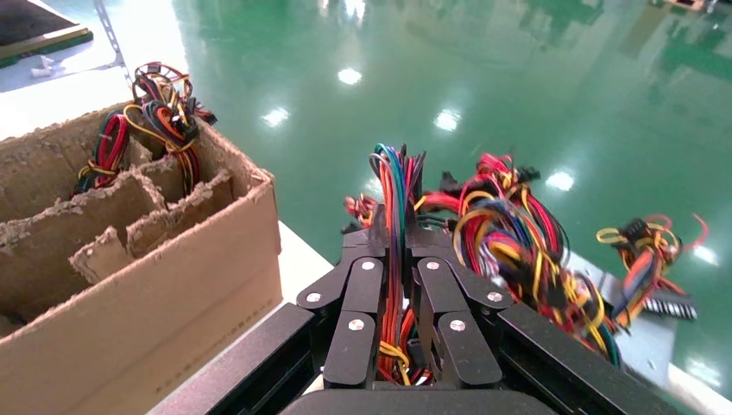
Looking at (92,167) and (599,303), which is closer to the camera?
(599,303)

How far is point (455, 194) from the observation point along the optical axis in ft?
1.249

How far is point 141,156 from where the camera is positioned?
482 mm

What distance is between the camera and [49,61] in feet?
4.885

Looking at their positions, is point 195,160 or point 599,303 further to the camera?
point 195,160

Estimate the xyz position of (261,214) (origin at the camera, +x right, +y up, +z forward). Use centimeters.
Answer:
(-12.9, -0.4, 45.4)

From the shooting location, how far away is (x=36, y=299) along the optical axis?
446 mm

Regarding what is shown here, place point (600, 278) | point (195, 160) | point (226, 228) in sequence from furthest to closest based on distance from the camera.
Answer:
point (195, 160) > point (226, 228) > point (600, 278)

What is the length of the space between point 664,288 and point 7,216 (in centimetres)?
71.7

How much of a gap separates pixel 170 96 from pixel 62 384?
1.242ft

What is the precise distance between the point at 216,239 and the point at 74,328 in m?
0.144

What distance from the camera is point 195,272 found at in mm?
412

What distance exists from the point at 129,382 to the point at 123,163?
0.276m

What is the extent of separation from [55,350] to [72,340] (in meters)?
0.013

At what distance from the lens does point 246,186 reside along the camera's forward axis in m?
0.476

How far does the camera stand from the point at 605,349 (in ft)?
0.832

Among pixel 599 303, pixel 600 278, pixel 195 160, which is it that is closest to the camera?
pixel 599 303

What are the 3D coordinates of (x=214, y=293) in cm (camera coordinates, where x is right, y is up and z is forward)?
(-18.9, -10.0, 46.1)

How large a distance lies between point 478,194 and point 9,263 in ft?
1.644

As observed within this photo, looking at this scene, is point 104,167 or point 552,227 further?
point 104,167

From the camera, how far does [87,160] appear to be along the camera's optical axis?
19.79 inches

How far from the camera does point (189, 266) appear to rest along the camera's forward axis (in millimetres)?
399

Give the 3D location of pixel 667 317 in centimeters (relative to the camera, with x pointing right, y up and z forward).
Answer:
(25.2, -8.9, 31.4)
